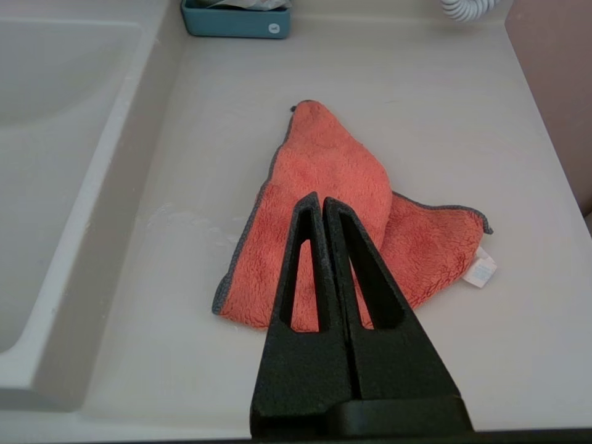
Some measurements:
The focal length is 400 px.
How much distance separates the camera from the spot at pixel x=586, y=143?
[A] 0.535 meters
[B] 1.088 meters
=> A
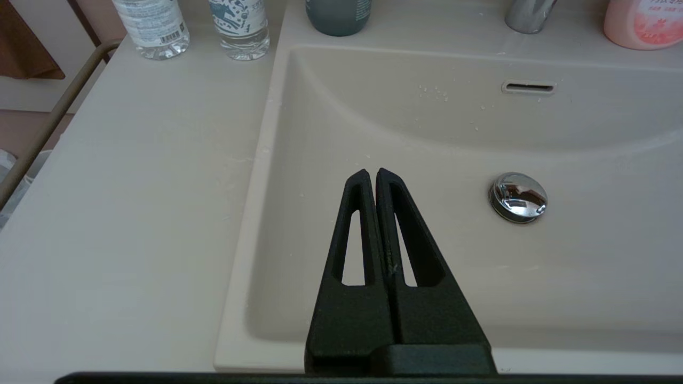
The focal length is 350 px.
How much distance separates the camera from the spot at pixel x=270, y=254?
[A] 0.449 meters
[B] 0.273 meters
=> B
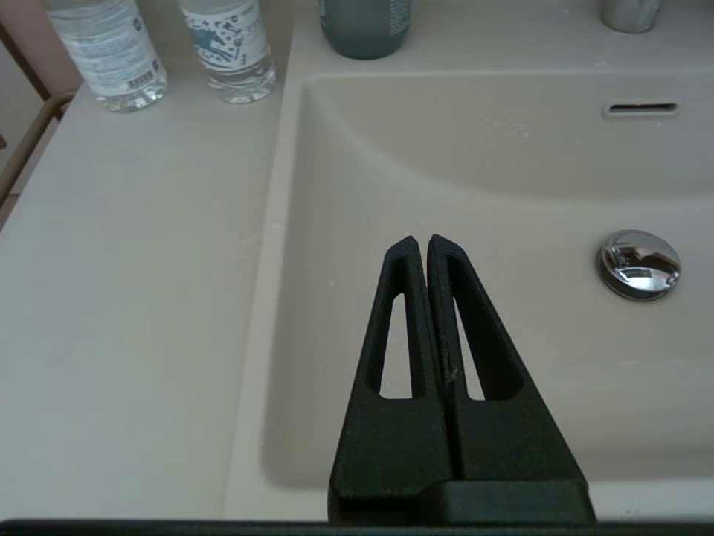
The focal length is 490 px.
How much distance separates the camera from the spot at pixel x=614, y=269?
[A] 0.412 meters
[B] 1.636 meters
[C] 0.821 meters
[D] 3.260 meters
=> A
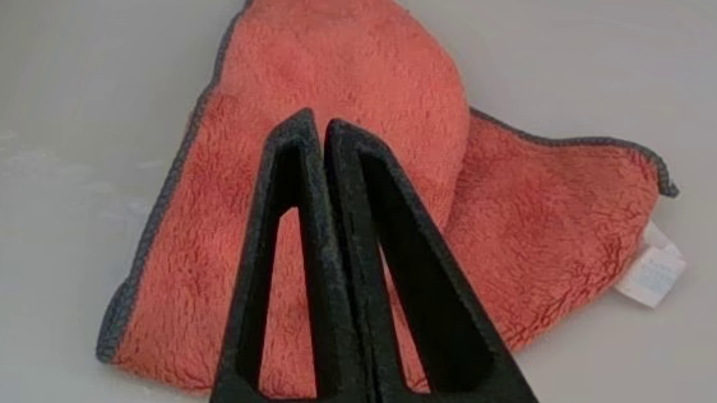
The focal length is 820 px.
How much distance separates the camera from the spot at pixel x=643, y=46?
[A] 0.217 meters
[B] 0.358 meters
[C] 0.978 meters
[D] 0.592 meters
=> B
